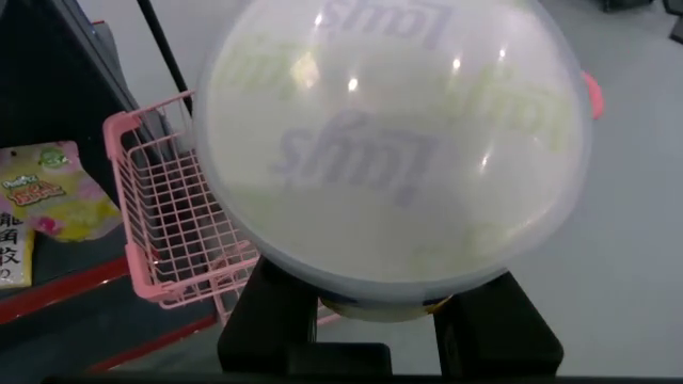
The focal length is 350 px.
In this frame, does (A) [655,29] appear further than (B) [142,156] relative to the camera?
Yes

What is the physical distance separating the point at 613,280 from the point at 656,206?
1.464 feet

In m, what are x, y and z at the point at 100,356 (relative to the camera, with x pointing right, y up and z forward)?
(-0.636, -0.430, 0.929)

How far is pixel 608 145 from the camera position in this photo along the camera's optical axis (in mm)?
1569

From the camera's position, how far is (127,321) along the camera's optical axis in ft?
3.181

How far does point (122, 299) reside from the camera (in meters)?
0.992

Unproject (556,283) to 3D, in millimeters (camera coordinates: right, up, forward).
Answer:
(769, -315, 1246)

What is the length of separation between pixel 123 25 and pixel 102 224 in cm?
138.2

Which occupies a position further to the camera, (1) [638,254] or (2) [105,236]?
(1) [638,254]

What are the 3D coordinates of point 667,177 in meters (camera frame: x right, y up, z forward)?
(1.411, 0.076, 1.511)

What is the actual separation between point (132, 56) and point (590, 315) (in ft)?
6.922

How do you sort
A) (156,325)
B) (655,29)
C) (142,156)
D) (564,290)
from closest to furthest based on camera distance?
(142,156) < (156,325) < (564,290) < (655,29)

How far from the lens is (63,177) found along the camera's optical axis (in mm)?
551

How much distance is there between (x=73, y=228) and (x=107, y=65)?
32.0cm

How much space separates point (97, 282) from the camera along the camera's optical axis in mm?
656

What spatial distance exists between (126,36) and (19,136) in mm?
1135

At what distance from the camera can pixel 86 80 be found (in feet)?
2.143

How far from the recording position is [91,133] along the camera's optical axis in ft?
2.441

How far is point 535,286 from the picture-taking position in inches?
48.41

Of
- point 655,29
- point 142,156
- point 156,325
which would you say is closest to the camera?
point 142,156

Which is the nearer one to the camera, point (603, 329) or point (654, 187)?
point (603, 329)

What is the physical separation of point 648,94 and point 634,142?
0.382m

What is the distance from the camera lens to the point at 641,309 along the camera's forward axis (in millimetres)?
1215
